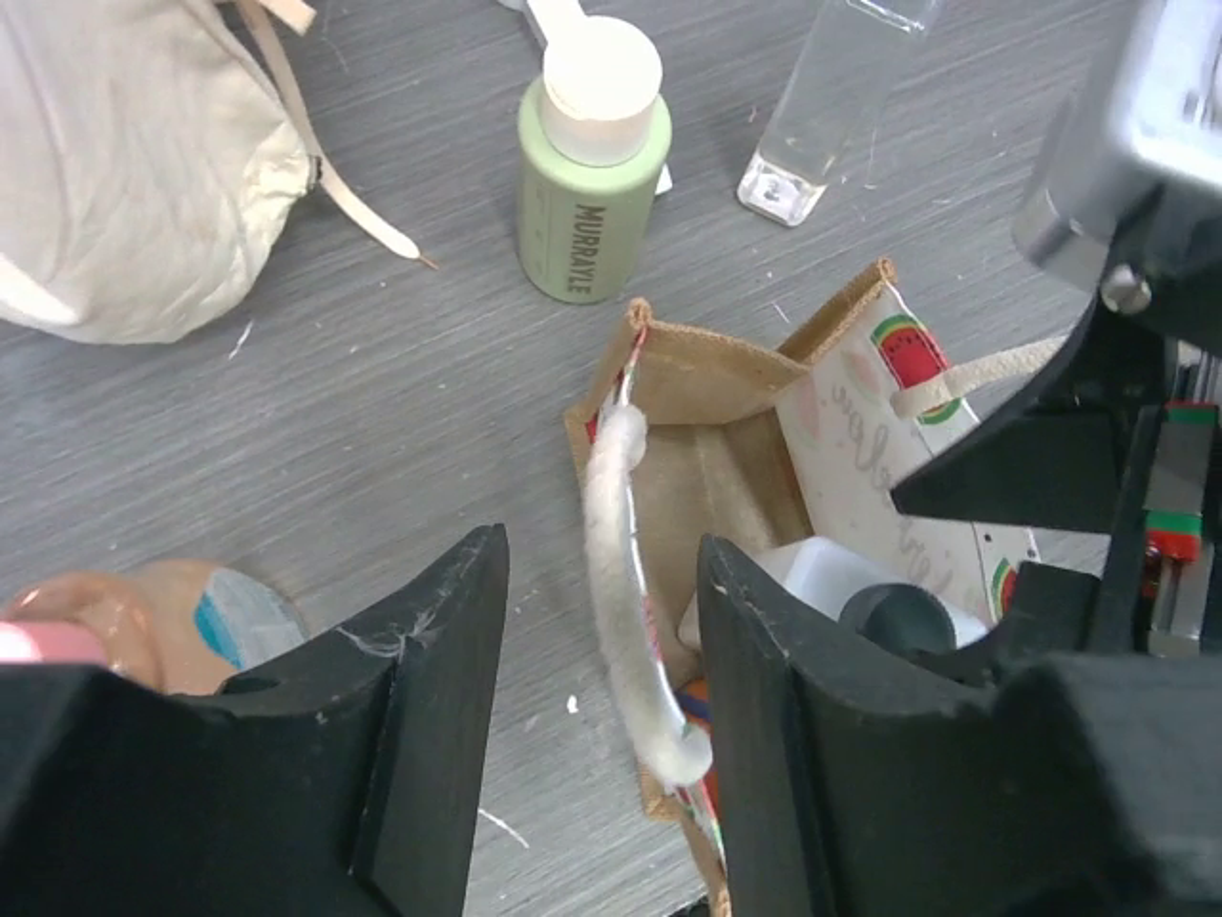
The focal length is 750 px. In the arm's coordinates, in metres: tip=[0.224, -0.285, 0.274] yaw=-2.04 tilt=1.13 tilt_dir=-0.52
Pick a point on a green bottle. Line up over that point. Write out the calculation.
Green bottle: at (594, 191)
Spot straight below the gripper: (592, 557)
Error right in the image ≈ 0.009 m
Error up in the image ≈ 0.173 m
Image right, in the arm's axes = (cos(yaw), sin(yaw)) = (cos(-2.04), sin(-2.04)) = (-0.452, -0.892)
Image up, in the arm's axes = (-sin(yaw), cos(yaw)) = (0.892, -0.452)
Move = error right × image right + error up × image up = 0.009 × (-0.452, -0.892) + 0.173 × (0.892, -0.452) = (0.150, -0.086) m
Goal = tip + move = (0.224, -0.285) + (0.150, -0.086) = (0.374, -0.371) m
Length of the move = √(0.150² + (-0.086)²) = 0.173 m
Lined up before moving (within 0.02 m)? 0.173 ≥ 0.02, so no
